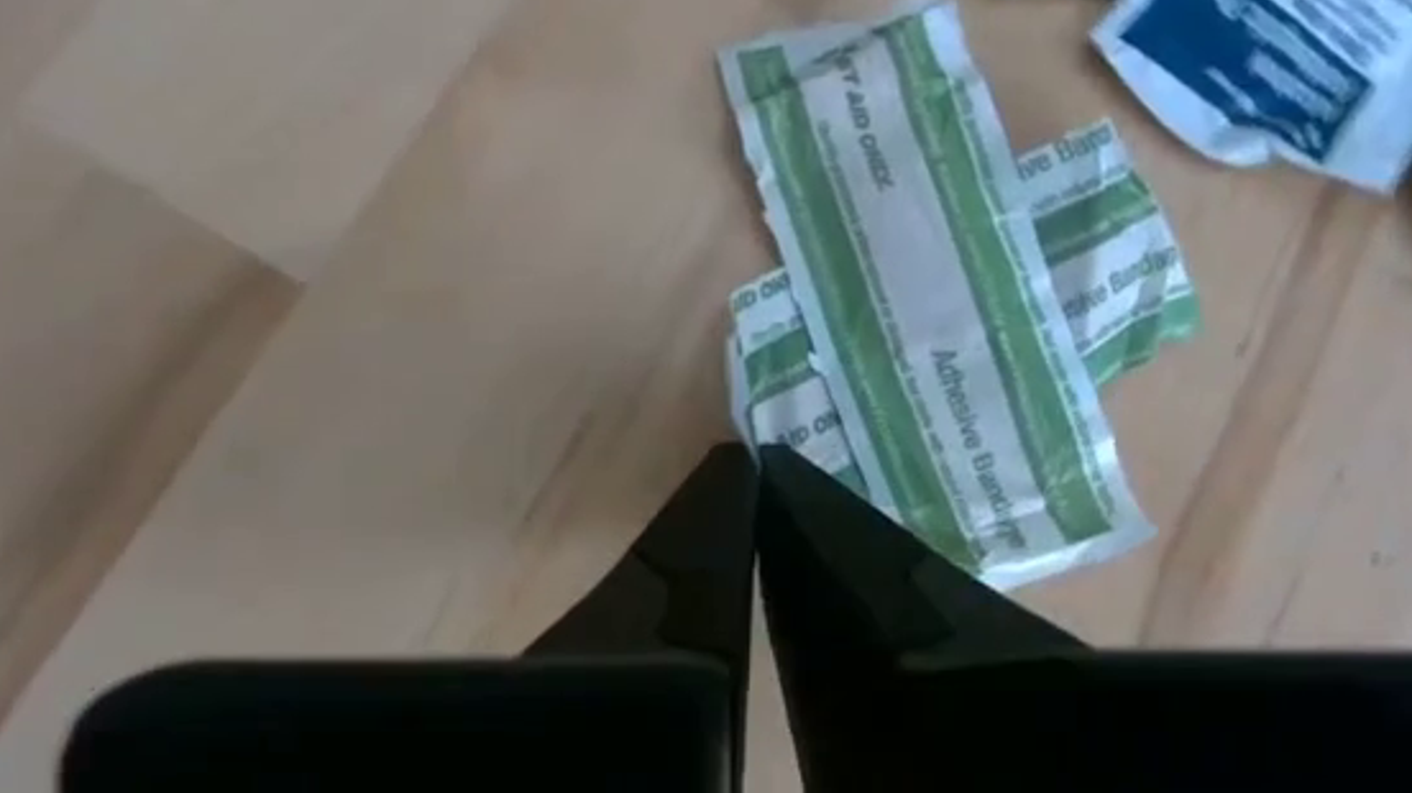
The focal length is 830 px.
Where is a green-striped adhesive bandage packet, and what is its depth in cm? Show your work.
Position in the image: (937, 310)
Opposite edges: (828, 25), (1031, 580)
Size in pixels = √((1031 - 828)² + (580 - 25)²) = 591 px
Actual size ≈ 8.3 cm
Depth = focal length × actual size / size in pixels = 830 × 8.3 / 591 = 11.7 cm
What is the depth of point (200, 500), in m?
0.10
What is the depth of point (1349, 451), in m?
0.13
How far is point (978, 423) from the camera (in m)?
0.12
